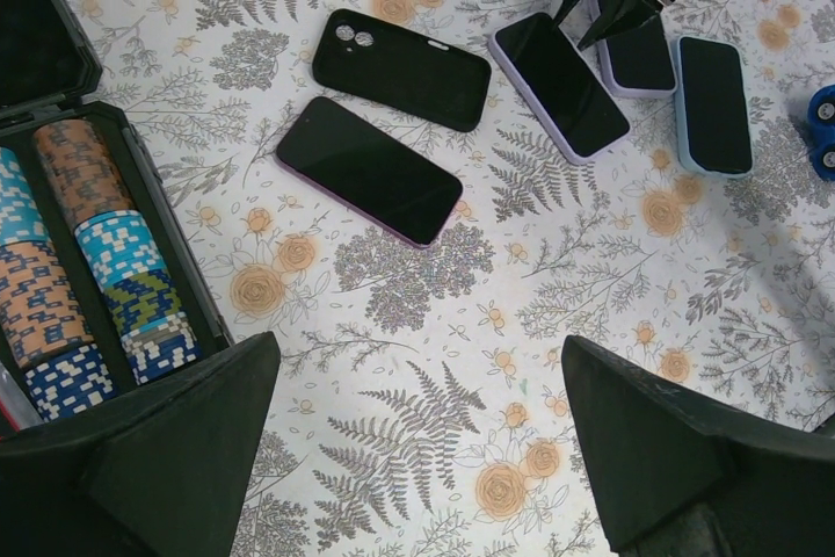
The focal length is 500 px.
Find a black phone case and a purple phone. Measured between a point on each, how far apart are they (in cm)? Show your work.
Black phone case: at (406, 72), depth ~ 43.7 cm
Purple phone: at (334, 150), depth ~ 40.3 cm
Gap across the image ~ 9.7 cm
Depth gap = 43.7 - 40.3 = 3.4 cm
Distance = sqrt(gap across the image**2 + depth gap**2) = sqrt(9.7**2 + 3.4**2) = 10.3 cm
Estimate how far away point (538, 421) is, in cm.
39.4
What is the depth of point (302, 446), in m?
0.36
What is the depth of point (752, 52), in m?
0.54
